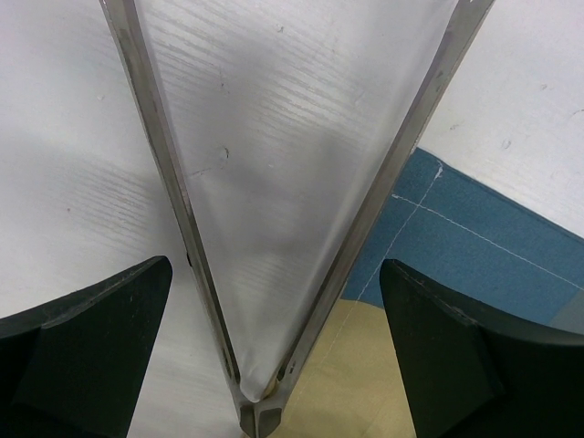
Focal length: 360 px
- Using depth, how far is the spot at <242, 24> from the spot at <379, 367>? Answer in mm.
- 188 millimetres
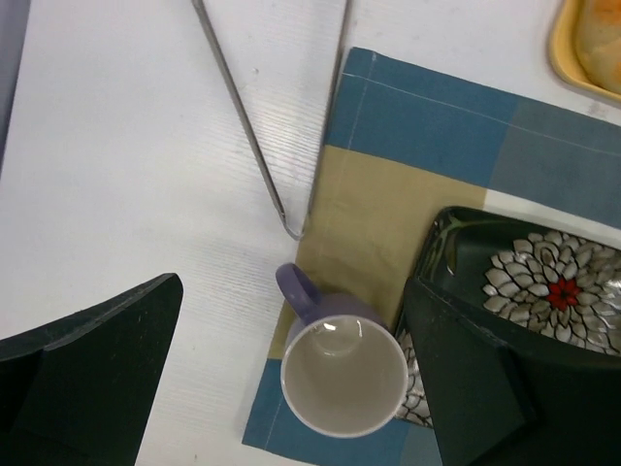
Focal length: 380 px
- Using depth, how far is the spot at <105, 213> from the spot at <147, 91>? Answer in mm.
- 111 millimetres
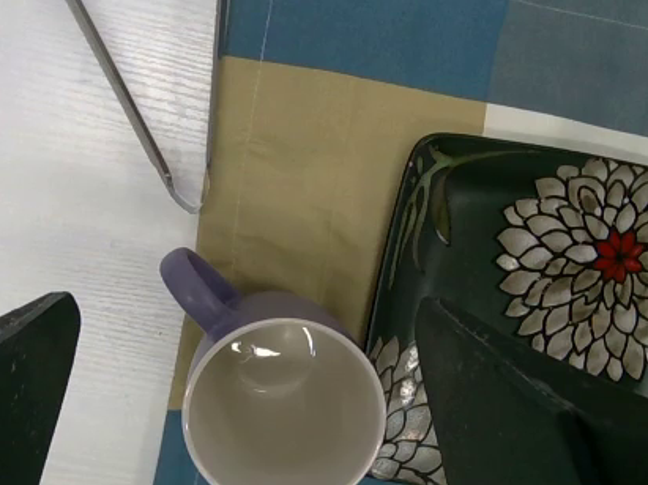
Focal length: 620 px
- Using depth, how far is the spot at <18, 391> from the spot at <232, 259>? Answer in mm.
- 220 millimetres
